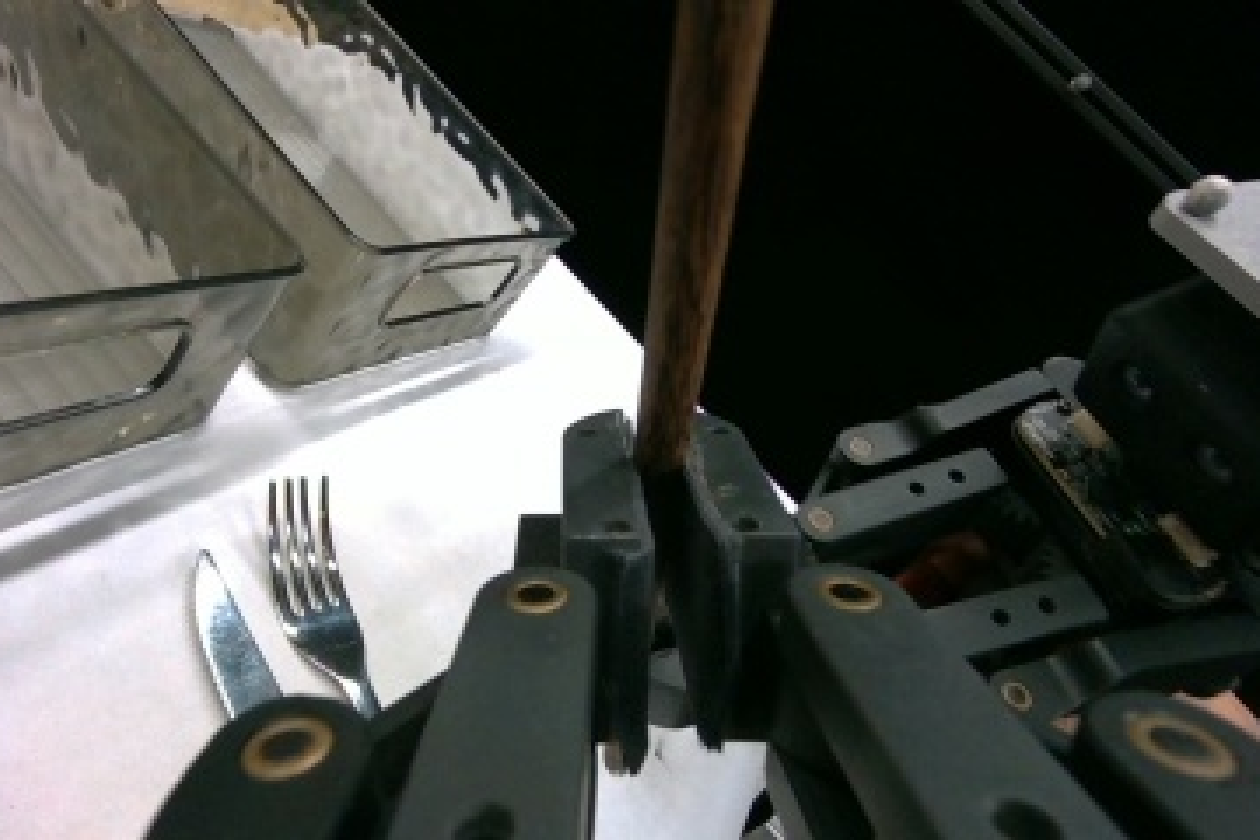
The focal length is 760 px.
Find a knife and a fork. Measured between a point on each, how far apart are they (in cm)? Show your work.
Knife: at (246, 684), depth ≈ 20.9 cm
Fork: at (320, 621), depth ≈ 23.7 cm
Gap across the image ≈ 1.5 cm
Depth gap = 23.7 - 20.9 = 2.8 cm
Distance = √(gap across the image² + depth gap²) = √(1.5² + 2.8²) = 3.2 cm
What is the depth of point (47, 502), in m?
0.211
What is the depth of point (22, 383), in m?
0.226
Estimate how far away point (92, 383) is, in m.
0.241
